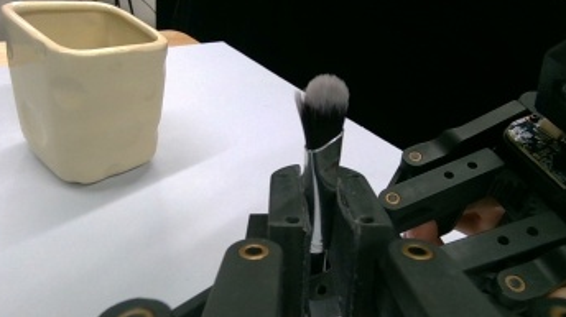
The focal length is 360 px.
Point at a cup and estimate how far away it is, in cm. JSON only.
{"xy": [84, 84], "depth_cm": 21.0}
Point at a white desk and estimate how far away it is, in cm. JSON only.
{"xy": [28, 250], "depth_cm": 21.5}
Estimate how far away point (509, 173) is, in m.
0.14
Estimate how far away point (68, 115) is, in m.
0.22
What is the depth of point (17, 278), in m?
0.20
